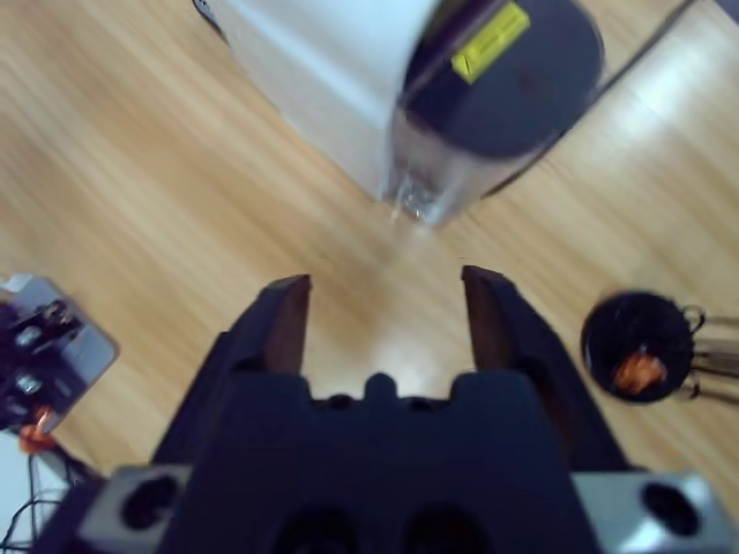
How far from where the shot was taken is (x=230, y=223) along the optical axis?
328 millimetres

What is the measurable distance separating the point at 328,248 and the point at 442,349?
14.7 centimetres

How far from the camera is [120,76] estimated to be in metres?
0.327

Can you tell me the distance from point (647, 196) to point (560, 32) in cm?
24.9

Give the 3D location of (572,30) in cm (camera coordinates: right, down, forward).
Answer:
(9.5, -13.0, 16.6)

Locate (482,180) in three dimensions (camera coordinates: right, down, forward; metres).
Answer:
(0.062, -0.068, 0.206)

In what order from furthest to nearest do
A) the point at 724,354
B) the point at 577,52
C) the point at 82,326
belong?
the point at 724,354 > the point at 82,326 > the point at 577,52

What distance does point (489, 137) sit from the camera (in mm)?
165

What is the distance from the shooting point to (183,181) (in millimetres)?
327

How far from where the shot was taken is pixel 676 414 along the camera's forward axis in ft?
1.093

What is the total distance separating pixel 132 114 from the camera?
12.87 inches

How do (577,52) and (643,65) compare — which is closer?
(577,52)

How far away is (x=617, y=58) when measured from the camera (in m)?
0.340

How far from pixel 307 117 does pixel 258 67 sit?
56 mm

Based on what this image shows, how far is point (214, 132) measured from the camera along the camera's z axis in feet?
1.080

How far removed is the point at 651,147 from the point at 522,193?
0.466 feet

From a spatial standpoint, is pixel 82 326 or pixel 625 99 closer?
pixel 82 326

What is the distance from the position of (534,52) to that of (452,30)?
1.64 inches

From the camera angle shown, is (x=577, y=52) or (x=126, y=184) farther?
(x=126, y=184)

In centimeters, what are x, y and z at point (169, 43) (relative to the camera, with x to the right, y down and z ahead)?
(-20.6, -24.6, 32.9)

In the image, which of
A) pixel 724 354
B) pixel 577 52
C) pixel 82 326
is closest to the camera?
pixel 577 52

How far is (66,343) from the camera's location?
307 mm

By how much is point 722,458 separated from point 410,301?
1.165ft
